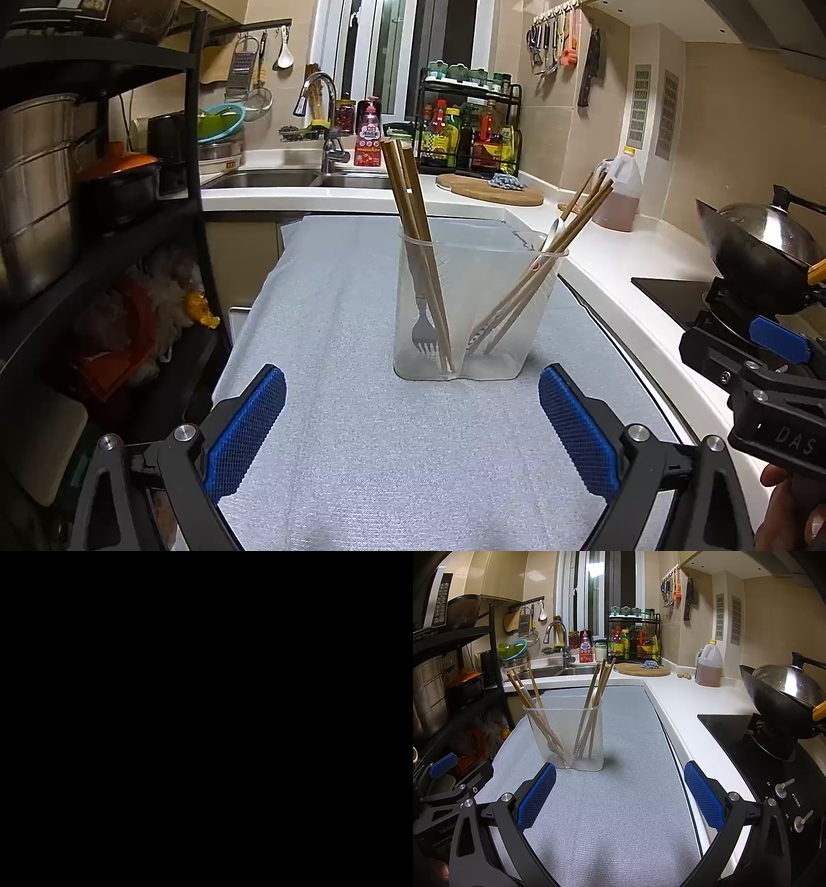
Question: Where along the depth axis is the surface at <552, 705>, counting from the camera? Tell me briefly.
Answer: Approximately 29.0 cm.

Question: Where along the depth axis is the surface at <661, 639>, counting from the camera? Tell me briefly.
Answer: Approximately 105.7 cm.

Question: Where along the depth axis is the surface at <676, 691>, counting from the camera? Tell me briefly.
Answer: Approximately 61.4 cm.

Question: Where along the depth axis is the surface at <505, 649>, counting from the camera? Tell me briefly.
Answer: Approximately 88.2 cm.

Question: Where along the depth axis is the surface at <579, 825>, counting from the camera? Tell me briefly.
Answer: Approximately 21.6 cm.

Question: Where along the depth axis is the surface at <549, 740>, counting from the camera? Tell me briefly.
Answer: Approximately 29.8 cm.

